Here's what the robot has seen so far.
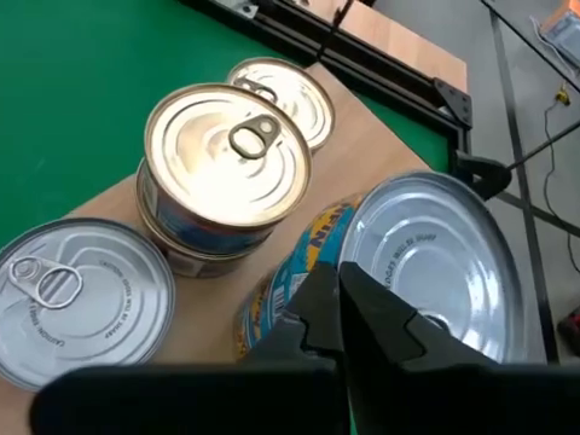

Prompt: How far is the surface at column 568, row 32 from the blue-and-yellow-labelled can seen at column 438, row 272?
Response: 4223 millimetres.

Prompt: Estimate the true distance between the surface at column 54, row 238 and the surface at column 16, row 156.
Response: 131 millimetres.

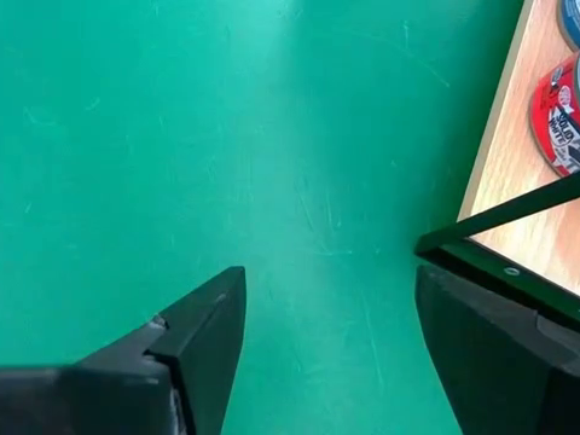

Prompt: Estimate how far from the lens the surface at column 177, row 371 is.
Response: 58 millimetres.

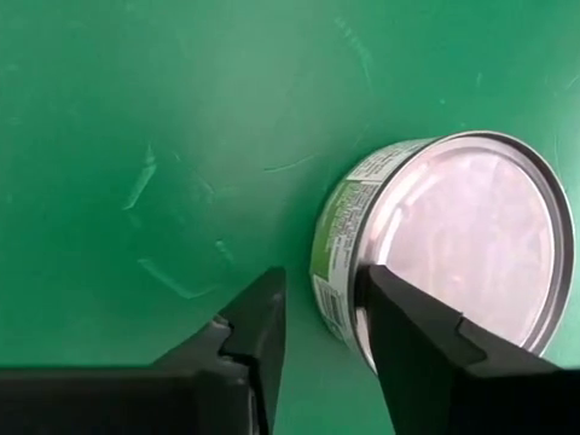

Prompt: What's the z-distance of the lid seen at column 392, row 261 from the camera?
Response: 102 millimetres.

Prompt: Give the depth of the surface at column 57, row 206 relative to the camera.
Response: 104 millimetres.

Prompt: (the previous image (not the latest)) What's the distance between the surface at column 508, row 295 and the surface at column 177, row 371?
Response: 226 millimetres.

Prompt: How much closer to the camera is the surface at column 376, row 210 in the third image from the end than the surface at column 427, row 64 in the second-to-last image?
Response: 149 millimetres.

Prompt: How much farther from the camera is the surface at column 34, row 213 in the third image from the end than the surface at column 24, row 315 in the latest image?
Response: 167 millimetres.

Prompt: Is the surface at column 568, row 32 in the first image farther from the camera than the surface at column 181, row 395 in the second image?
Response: Yes.

